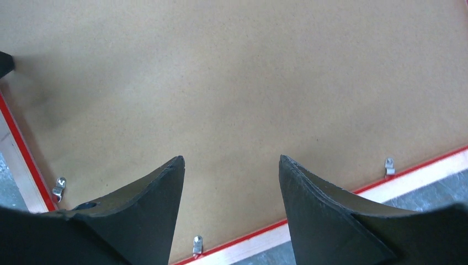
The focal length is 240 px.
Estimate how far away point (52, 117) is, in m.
0.21
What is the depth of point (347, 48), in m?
0.21
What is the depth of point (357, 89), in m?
0.21
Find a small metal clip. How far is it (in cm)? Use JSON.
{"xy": [59, 187], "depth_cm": 21.3}
